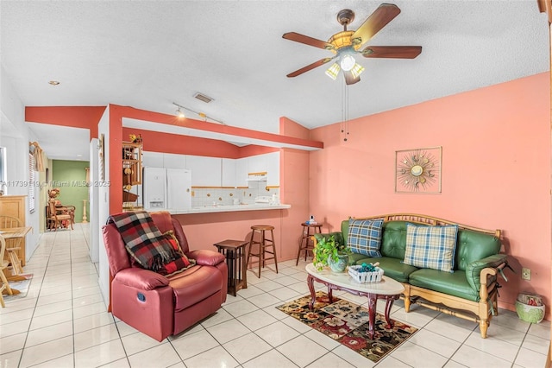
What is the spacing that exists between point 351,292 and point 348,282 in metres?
0.10

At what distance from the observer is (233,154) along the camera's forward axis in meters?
7.47

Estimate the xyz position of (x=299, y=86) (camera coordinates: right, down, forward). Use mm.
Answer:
(328, -1343, 3693)

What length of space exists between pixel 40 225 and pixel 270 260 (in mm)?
7207

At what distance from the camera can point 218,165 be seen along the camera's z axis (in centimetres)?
679

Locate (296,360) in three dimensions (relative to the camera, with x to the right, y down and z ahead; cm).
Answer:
(16, 143, 217)

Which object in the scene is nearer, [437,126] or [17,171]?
[437,126]

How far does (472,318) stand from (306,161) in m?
3.52

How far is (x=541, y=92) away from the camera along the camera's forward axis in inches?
114

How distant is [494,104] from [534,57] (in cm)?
61

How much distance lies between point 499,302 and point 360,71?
10.4ft

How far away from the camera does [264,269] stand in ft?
14.8

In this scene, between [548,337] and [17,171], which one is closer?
[548,337]

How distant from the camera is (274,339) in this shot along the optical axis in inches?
96.7

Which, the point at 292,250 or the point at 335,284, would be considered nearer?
the point at 335,284

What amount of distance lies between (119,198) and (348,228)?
314 cm

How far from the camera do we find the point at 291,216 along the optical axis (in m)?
5.10

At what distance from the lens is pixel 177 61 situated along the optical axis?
313cm

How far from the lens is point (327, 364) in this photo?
2.12 metres

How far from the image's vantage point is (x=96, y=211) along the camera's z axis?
4898 mm

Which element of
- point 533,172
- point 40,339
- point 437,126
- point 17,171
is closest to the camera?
point 40,339

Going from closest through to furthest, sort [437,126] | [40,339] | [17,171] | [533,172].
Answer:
[40,339] → [533,172] → [437,126] → [17,171]

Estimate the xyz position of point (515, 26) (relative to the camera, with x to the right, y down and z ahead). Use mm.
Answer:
(2063, -1357, 2301)
